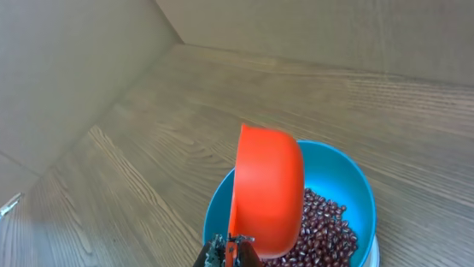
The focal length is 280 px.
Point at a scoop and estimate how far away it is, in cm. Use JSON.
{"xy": [266, 192], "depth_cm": 11.9}
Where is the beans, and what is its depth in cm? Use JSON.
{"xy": [319, 240], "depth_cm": 27.7}
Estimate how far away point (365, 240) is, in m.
0.244
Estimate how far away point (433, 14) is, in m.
0.312
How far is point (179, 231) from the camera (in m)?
0.442
